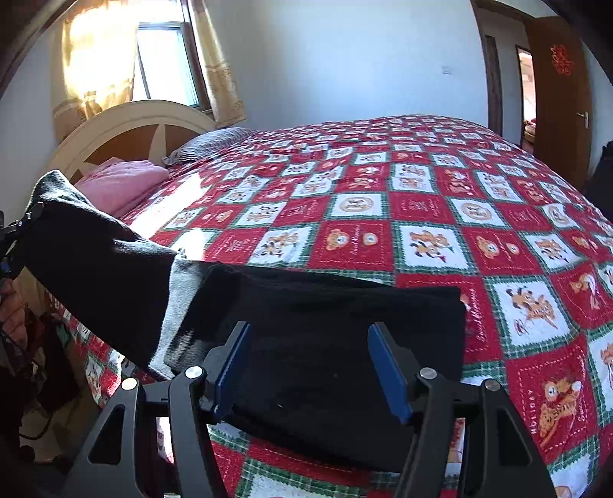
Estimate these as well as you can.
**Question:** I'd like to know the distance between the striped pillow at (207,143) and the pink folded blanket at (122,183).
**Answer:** 26.5 in

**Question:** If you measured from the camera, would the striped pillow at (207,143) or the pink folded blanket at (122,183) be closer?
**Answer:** the pink folded blanket

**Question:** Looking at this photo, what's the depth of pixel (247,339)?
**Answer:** 4.3 in

